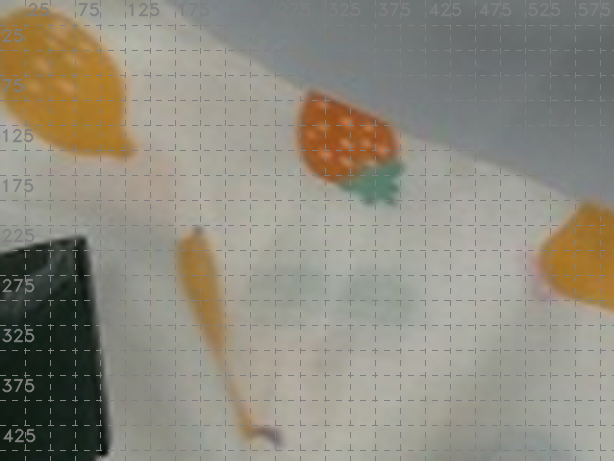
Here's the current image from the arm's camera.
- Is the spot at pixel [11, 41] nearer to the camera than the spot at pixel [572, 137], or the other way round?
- The spot at pixel [11, 41]
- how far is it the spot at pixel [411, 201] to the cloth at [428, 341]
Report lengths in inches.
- 1.4 inches
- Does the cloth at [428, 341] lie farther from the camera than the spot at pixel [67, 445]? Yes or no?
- Yes
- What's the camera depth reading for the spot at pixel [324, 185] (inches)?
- 8.2 inches
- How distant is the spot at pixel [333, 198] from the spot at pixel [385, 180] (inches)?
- 0.5 inches
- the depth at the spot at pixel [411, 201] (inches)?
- 8.2 inches
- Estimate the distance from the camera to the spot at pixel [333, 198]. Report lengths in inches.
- 8.1 inches
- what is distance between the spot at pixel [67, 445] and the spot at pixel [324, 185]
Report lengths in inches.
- 4.9 inches
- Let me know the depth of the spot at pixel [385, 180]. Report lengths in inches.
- 8.3 inches
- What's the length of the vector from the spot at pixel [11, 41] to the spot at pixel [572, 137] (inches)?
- 5.0 inches
